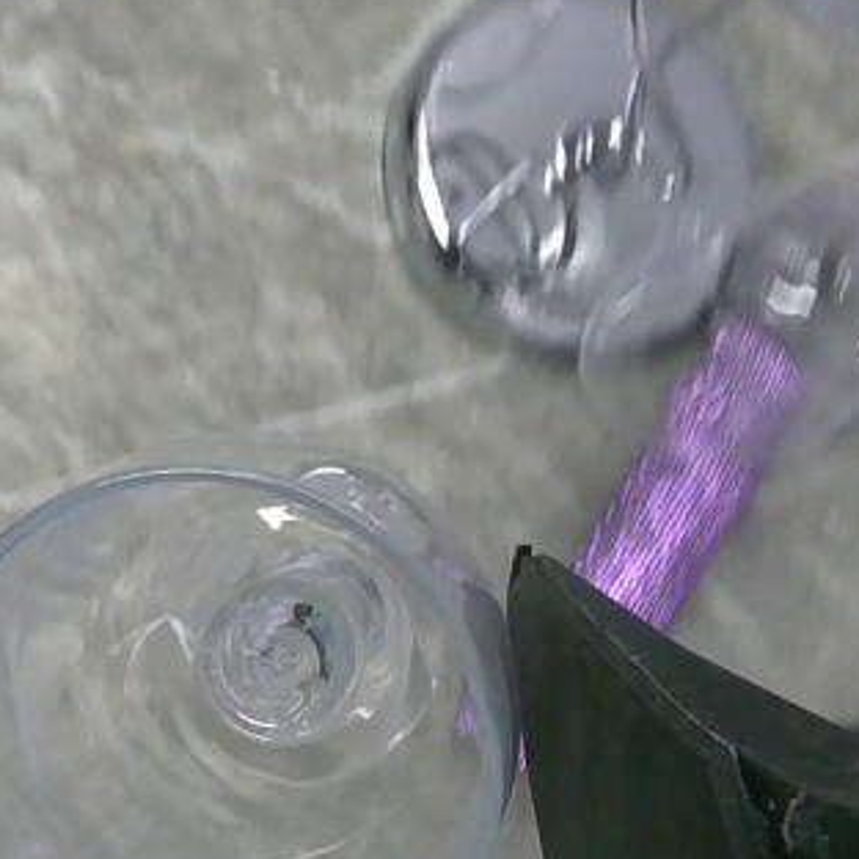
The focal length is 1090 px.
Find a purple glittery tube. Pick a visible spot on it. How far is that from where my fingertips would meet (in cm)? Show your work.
Where the fingertips would meet: at (237, 574), depth ≈ 14.9 cm
Purple glittery tube: at (736, 403), depth ≈ 37.6 cm
Forward = object depth - fingertip depth = 37.6 - 14.9 = 22.7 cm
Right of the fingertips ≈ 16.6 cm
Down from the fingertips ≈ -3.1 cm
Straight-line distance = √(forward² + right² + down²) = √(22.7² + 16.6² + (-3.1)²) = 28.3 cm
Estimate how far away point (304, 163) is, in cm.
39.6
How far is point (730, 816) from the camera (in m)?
0.07
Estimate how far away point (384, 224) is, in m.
0.40
